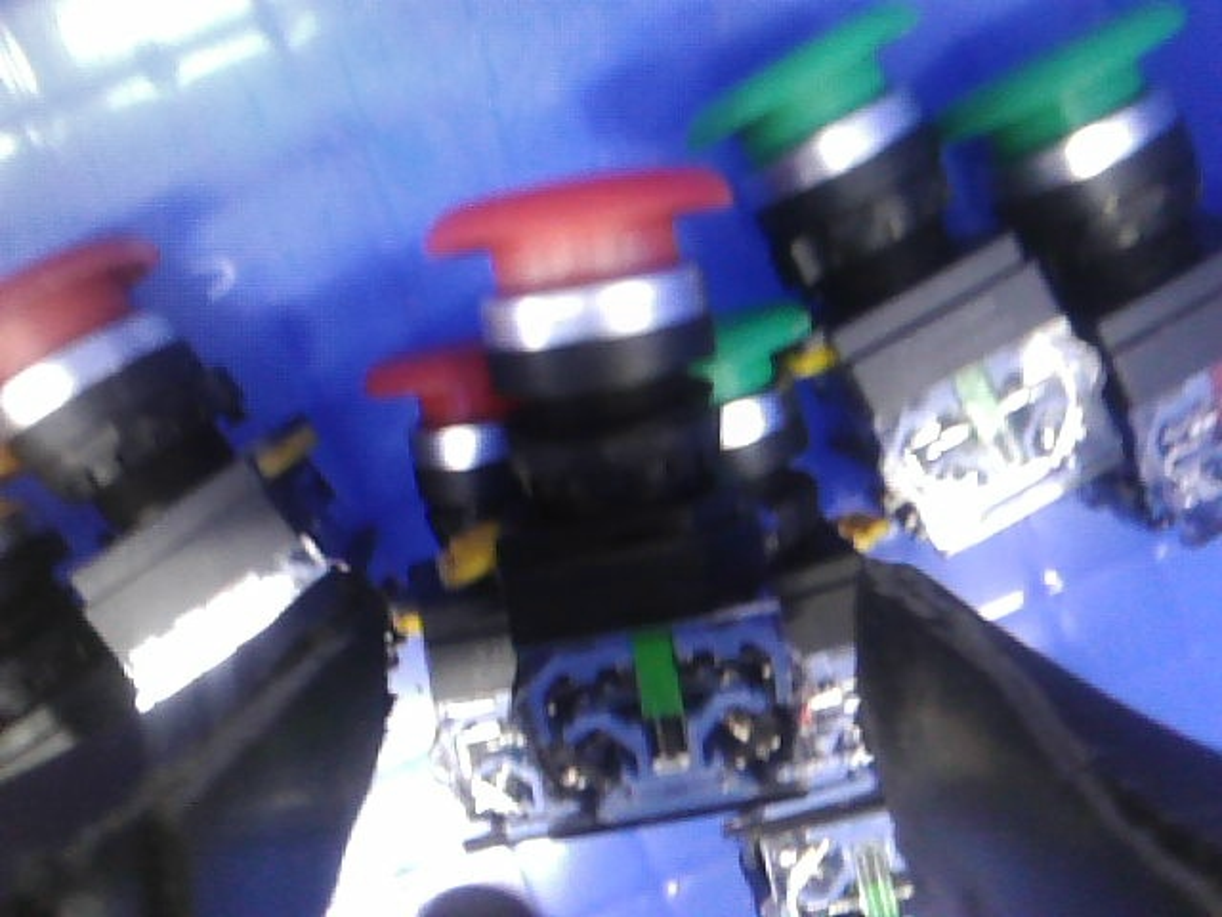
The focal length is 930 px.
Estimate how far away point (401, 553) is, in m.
0.168
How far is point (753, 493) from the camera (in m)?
0.141
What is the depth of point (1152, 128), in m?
0.141
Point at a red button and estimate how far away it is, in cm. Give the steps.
Position in the image: (604, 228)
Edge pixels: (573, 182), (589, 280)
Apparent span = sqrt((589 - 573)**2 + (280 - 182)**2) = 99 px
Actual span ~ 1.1 cm
Depth = focal length * actual span / apparent span = 930 * 1.1 / 99 = 10.3 cm
